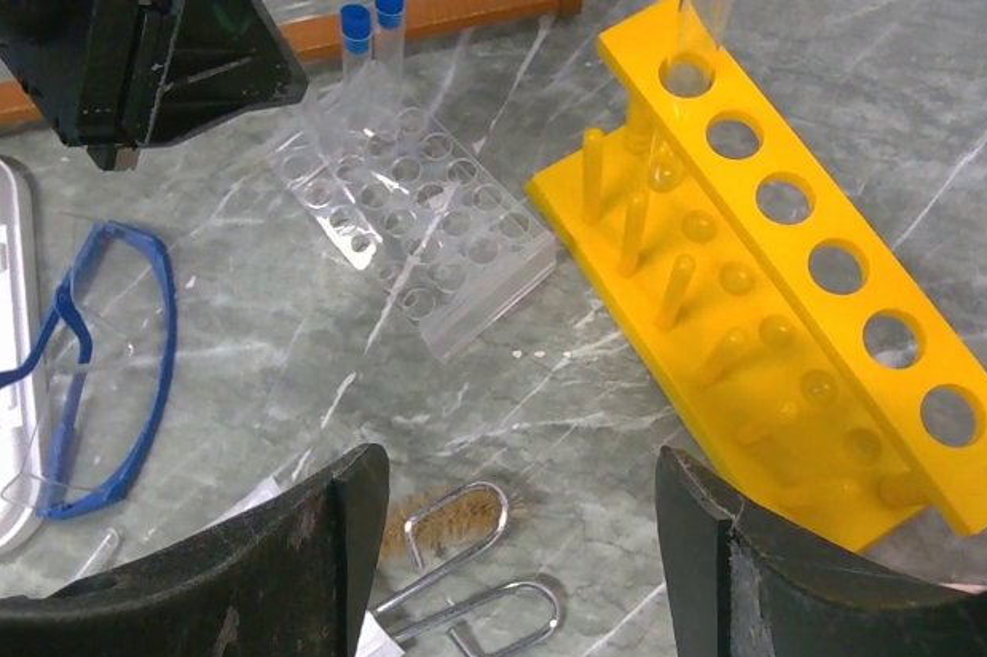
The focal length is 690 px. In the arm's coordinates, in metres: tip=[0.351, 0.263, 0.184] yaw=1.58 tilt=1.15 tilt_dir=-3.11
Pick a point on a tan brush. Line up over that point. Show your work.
Tan brush: pixel (461, 522)
Where the gripper would land: (550, 525)
Error right in the image ≈ -0.039 m
Error up in the image ≈ 0.000 m
Image right, in the arm's axes = (cos(yaw), sin(yaw)) = (cos(1.58), sin(1.58)) = (-0.009, 1.000)
Image up, in the arm's axes = (-sin(yaw), cos(yaw)) = (-1.000, -0.009)
Move = error right × image right + error up × image up = -0.039 × (-0.009, 1.000) + 0.000 × (-1.000, -0.009) = (0.000, -0.039) m
Target = tip + move = (0.351, 0.263) + (0.000, -0.039) = (0.351, 0.224) m
Distance to move = √(0.000² + (-0.039)²) = 0.039 m
Lined up to begin with (within 0.02 m)? 0.039 ≥ 0.02, so no
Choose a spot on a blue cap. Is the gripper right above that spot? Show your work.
Blue cap: pixel (353, 35)
Where the gripper would land: (550, 525)
Error right in the image ≈ -0.080 m
Error up in the image ≈ 0.194 m
Image right, in the arm's axes = (cos(yaw), sin(yaw)) = (cos(1.58), sin(1.58)) = (-0.009, 1.000)
Image up, in the arm's axes = (-sin(yaw), cos(yaw)) = (-1.000, -0.009)
Move = error right × image right + error up × image up = -0.080 × (-0.009, 1.000) + 0.194 × (-1.000, -0.009) = (-0.193, -0.082) m
Target = tip + move = (0.351, 0.263) + (-0.193, -0.082) = (0.158, 0.181) m
Distance to move = √((-0.193)² + (-0.082)²) = 0.210 m
Lined up (within 0.02 m)? 0.210 ≥ 0.02, so no
